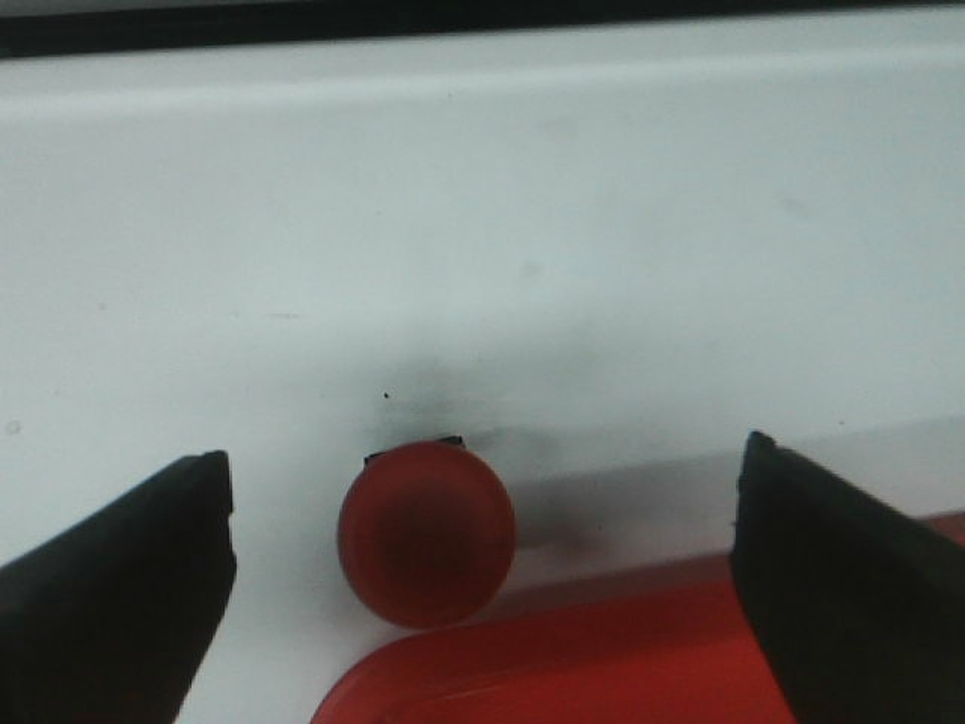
- the red button grip opening: 4 cm
